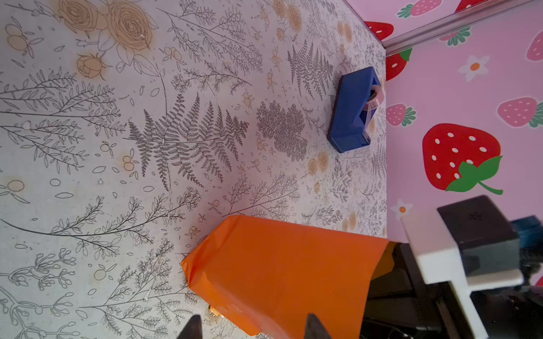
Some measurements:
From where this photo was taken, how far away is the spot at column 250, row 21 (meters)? 0.34 m
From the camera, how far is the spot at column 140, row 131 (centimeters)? 23 cm
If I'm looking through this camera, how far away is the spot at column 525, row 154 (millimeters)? 605 mm
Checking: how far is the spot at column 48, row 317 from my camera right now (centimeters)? 17 cm
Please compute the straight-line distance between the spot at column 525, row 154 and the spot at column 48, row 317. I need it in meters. 0.89 m
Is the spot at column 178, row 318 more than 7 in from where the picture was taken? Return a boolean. true
